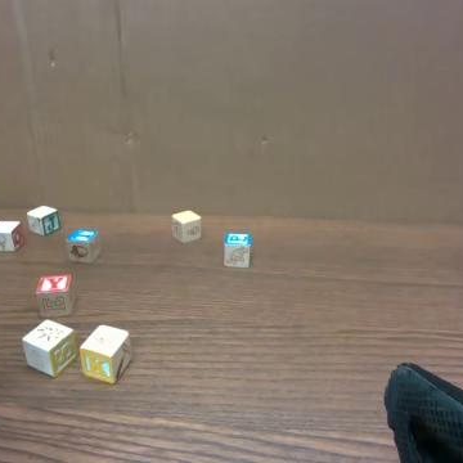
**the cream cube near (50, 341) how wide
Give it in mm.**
43

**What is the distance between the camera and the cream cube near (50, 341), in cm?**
33.5

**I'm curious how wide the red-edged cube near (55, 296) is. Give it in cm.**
3.3

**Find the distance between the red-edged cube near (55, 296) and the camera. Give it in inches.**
15.9

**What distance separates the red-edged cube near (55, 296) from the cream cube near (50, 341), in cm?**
7.5

